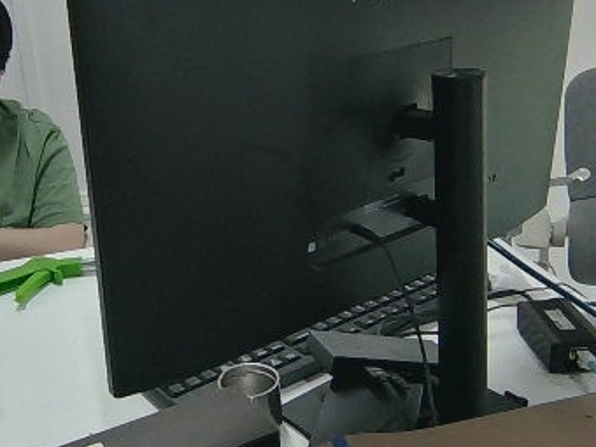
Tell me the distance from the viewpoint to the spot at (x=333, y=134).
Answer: 62.2cm
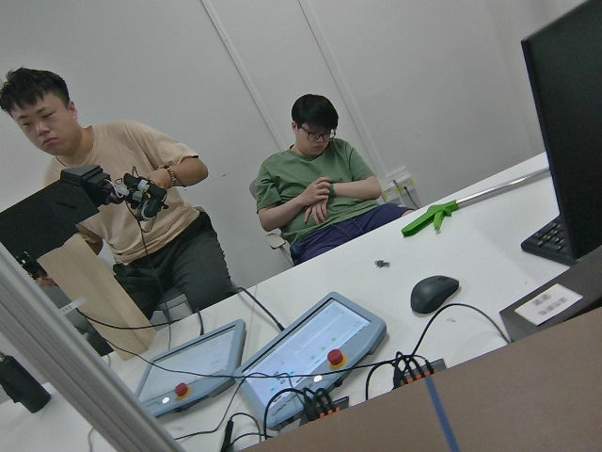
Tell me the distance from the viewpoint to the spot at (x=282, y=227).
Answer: 190.4cm
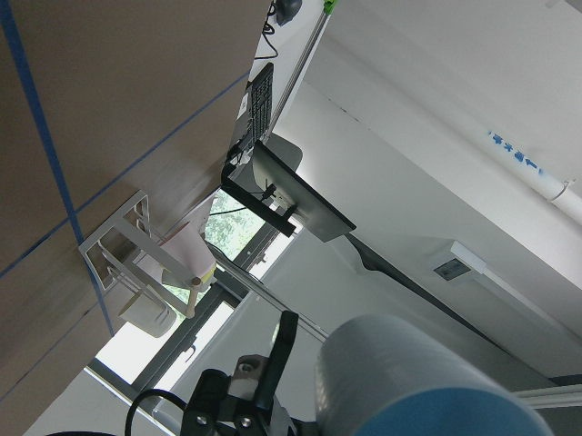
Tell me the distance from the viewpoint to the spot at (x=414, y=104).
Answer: 246.9cm
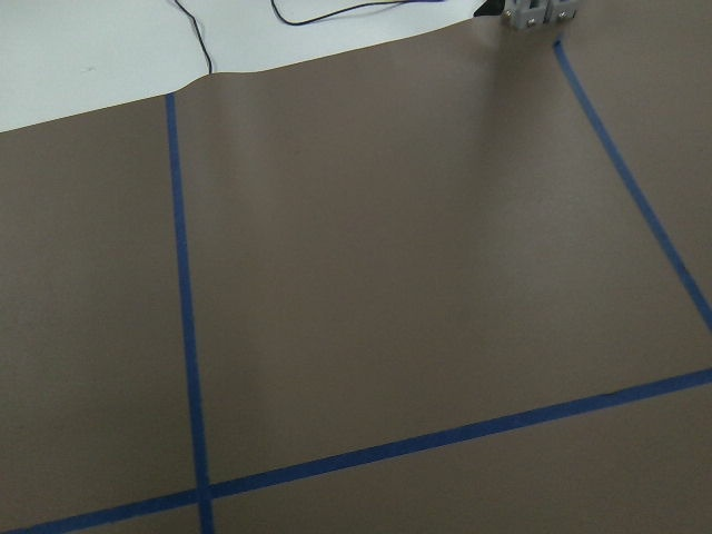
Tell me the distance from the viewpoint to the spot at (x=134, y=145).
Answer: 50.7cm
